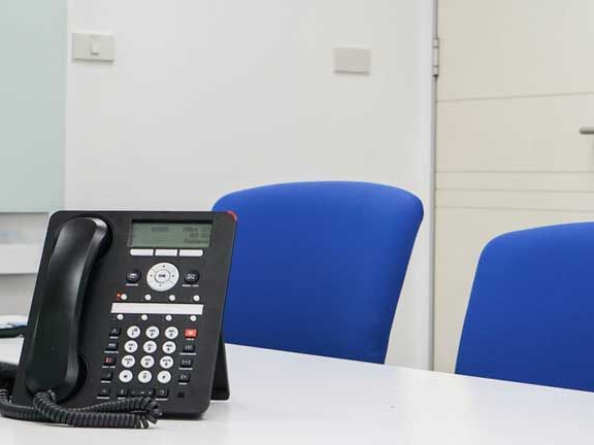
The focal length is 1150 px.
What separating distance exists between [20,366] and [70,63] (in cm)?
243

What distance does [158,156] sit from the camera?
358 centimetres

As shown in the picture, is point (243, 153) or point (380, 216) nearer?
point (380, 216)

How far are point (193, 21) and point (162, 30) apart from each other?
0.11 meters

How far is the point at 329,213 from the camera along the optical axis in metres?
1.91

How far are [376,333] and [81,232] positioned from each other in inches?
28.8

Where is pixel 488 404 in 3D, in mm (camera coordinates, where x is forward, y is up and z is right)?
(1169, -184, 193)

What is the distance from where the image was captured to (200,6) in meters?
3.63

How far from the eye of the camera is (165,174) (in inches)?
142

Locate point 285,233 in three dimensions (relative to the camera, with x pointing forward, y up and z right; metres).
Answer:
(1.96, -0.02, -0.02)

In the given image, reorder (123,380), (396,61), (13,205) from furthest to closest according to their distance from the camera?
(396,61)
(13,205)
(123,380)

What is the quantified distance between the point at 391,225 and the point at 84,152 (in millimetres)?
1840

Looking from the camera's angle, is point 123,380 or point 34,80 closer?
point 123,380

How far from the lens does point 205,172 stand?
3.66 m

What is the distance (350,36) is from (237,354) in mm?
2555

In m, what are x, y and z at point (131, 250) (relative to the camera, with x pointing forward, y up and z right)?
(1.16, -0.03, -0.17)

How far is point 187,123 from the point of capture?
3629 millimetres

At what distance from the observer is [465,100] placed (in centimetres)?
401

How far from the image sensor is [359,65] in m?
3.93

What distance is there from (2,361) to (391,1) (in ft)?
9.58

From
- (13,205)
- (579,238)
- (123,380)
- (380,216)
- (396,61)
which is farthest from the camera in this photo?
(396,61)

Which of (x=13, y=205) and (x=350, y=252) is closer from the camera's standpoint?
(x=350, y=252)

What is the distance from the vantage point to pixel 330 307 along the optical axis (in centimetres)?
185
